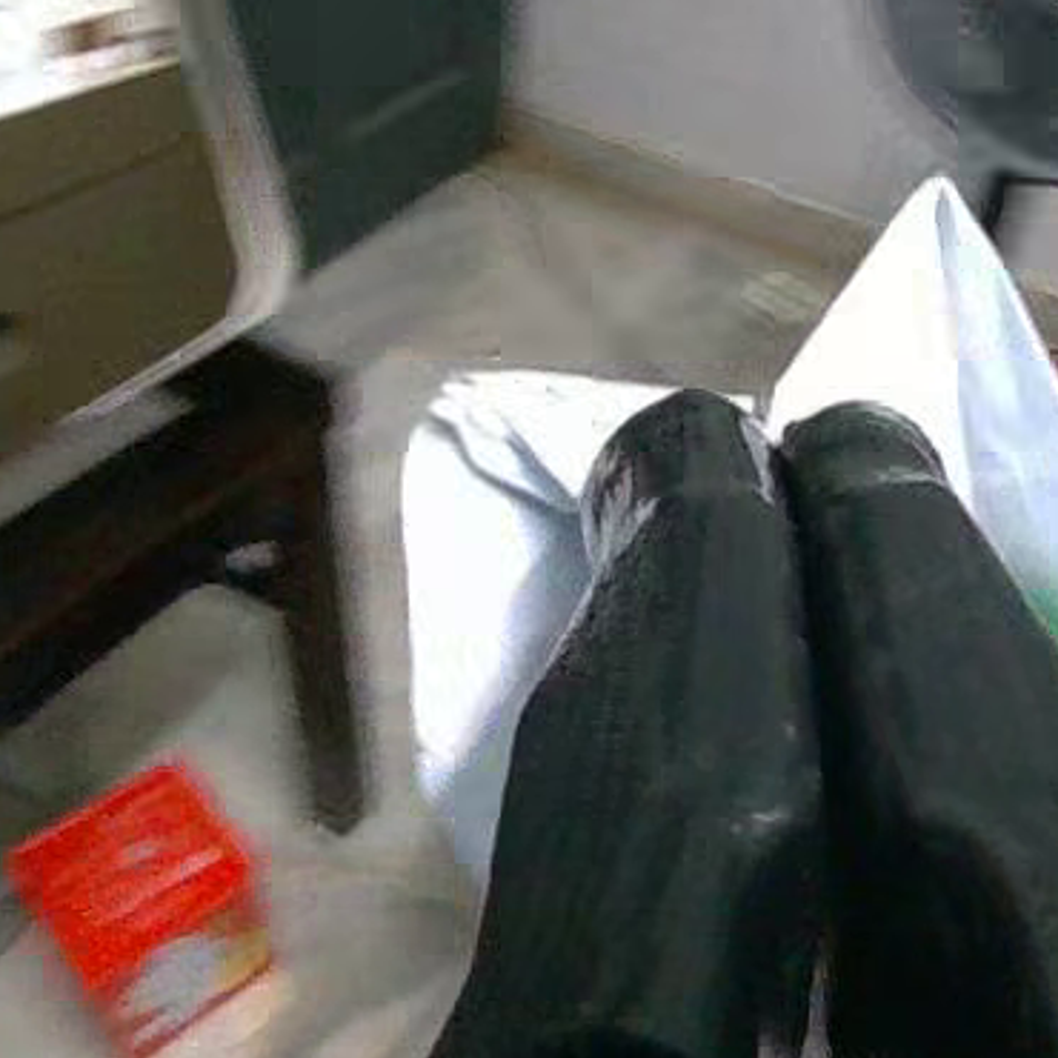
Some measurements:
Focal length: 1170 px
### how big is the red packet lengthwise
I'd guess 16.3 centimetres.

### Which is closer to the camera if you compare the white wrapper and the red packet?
The white wrapper, by the look of it.

